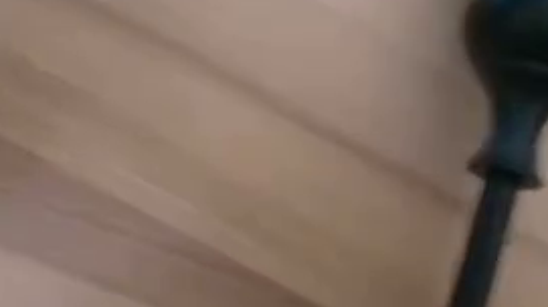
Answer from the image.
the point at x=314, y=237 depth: 113 mm.
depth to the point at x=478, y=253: 90 mm.
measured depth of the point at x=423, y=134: 113 mm.
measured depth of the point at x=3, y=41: 123 mm.
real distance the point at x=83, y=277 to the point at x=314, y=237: 41 mm.
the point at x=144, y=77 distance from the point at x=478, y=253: 65 mm.
